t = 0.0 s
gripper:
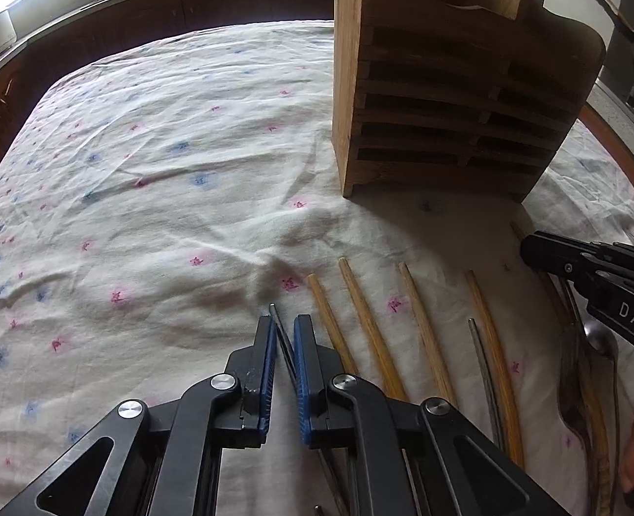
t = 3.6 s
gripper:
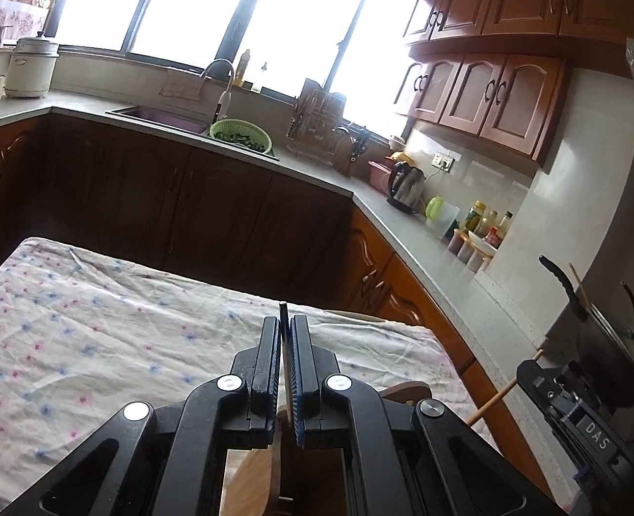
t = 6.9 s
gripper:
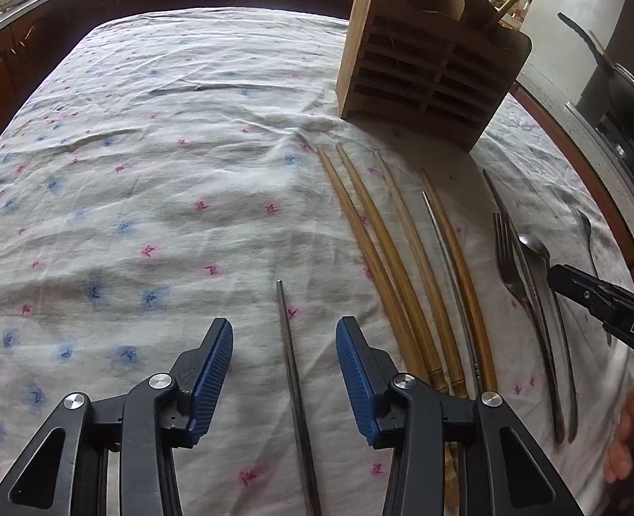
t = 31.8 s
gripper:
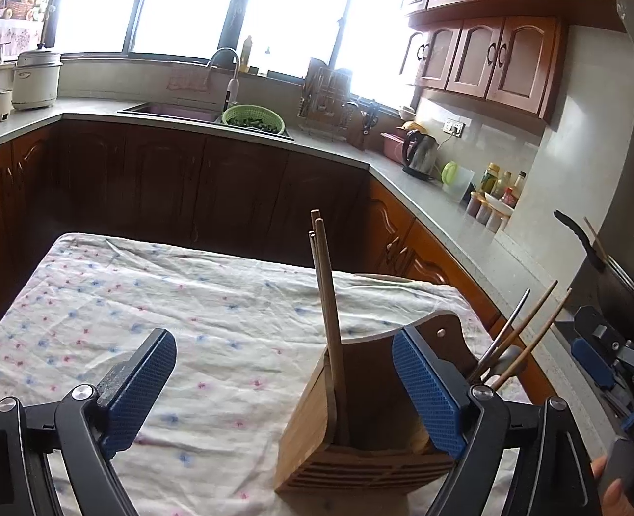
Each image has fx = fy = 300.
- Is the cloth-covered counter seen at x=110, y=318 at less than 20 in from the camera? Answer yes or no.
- Yes
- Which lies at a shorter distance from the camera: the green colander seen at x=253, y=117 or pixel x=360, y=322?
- Pixel x=360, y=322
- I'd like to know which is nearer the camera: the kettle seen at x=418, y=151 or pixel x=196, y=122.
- Pixel x=196, y=122
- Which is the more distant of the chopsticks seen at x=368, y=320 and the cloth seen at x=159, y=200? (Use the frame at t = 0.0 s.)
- The cloth
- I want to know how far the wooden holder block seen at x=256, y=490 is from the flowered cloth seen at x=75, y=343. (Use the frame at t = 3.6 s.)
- 10.3 in
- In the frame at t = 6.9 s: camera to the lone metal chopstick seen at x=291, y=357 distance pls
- 5.1 in
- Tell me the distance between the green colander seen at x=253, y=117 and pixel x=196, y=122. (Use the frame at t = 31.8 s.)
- 14.9 in
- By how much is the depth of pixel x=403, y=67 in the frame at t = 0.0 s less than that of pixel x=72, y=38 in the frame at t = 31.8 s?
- 39.5 in
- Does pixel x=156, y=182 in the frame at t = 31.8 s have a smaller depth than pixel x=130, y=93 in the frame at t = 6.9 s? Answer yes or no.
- No
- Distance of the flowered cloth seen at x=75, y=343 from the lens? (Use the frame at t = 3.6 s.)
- 9.7 in
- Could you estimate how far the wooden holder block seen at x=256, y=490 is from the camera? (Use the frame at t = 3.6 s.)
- 5.3 in
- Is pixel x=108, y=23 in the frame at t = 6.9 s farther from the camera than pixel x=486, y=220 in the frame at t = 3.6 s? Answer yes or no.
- No
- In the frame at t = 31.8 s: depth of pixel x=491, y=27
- 33.2 in
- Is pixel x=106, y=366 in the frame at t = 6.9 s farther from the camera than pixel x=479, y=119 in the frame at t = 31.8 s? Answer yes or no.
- No
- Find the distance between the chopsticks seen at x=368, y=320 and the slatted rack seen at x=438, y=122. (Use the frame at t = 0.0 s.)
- 3.9 in
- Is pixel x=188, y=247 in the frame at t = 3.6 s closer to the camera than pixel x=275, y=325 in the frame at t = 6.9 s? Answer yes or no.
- No
